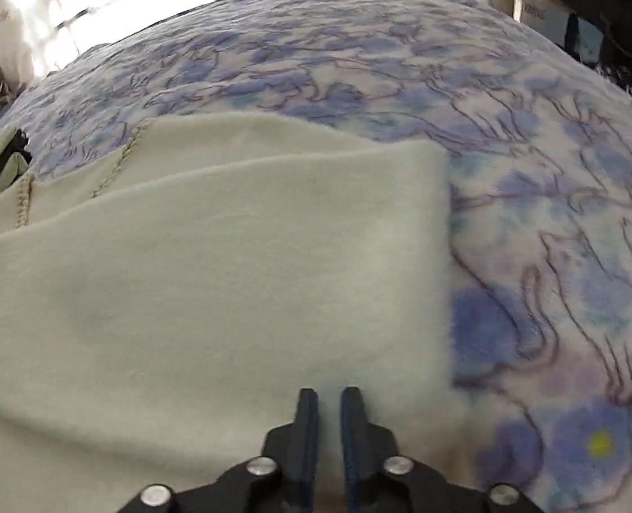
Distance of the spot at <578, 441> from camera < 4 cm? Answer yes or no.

No

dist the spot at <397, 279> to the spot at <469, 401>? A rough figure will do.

Straight line: 6 cm.

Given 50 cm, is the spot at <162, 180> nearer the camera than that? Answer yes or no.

Yes

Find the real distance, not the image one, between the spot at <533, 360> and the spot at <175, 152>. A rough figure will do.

That's roughly 27 cm.

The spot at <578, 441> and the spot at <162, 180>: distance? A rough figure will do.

Close to 27 cm.

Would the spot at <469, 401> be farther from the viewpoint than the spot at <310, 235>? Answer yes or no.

No

